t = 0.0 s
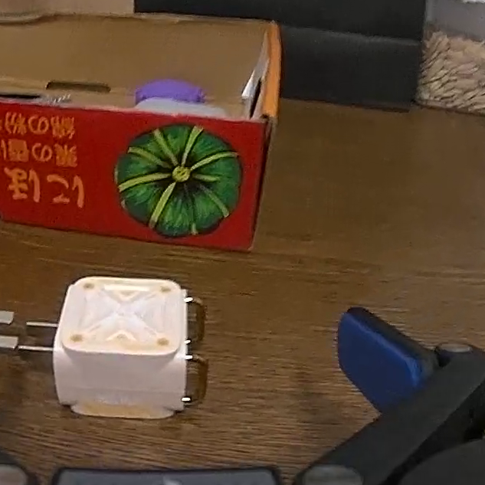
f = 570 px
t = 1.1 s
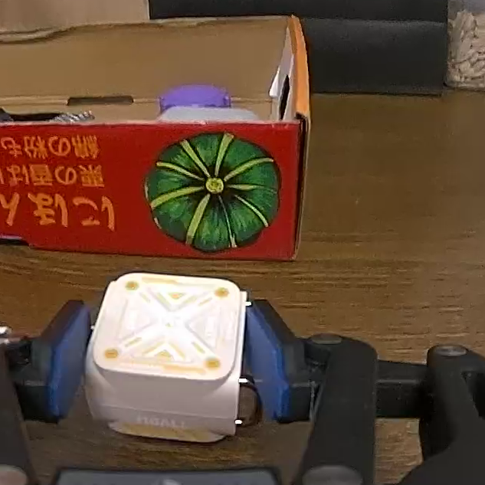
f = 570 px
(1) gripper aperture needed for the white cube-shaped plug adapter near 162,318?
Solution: Approx. 3.5 centimetres
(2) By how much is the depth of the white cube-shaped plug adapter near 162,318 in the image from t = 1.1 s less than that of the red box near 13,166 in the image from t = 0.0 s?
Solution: 14.4 centimetres
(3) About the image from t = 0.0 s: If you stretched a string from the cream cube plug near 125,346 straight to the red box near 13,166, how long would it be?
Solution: Approx. 13.3 centimetres
